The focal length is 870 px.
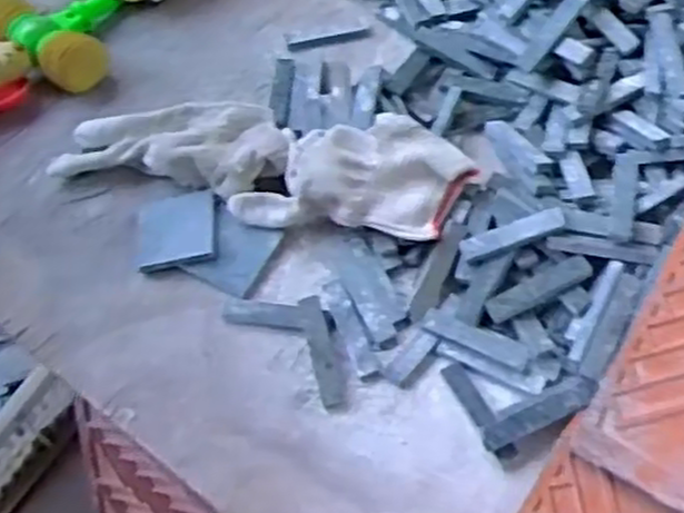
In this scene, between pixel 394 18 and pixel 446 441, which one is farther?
pixel 394 18

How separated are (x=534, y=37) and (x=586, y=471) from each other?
28.0cm

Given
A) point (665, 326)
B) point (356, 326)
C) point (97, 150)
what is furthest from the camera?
point (97, 150)

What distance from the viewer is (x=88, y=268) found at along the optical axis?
0.548 meters

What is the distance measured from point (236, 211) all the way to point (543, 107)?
0.714 ft

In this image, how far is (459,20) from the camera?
622mm

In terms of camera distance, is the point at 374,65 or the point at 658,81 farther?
the point at 374,65

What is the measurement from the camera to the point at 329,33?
61.3cm

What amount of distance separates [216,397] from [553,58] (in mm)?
308

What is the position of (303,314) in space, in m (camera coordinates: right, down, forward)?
(-0.022, 0.033, 0.520)

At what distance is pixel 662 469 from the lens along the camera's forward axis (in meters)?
0.449

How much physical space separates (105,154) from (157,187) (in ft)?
0.142

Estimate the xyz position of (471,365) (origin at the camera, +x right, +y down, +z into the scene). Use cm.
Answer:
(7.5, 6.3, 50.4)

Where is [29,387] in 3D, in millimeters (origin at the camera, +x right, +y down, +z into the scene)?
(-277, 115, 828)

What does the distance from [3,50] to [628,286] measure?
0.419 metres

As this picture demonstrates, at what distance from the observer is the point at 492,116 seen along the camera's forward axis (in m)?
0.592

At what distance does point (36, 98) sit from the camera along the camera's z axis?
0.599 metres

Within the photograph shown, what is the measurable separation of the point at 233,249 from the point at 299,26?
0.609ft

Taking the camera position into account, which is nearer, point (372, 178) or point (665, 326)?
point (665, 326)

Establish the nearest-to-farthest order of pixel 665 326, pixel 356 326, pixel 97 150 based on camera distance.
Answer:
pixel 665 326
pixel 356 326
pixel 97 150

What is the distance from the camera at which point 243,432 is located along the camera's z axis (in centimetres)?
51.1

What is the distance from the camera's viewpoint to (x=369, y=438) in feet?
1.653

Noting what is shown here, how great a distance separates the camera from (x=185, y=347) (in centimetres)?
51.7
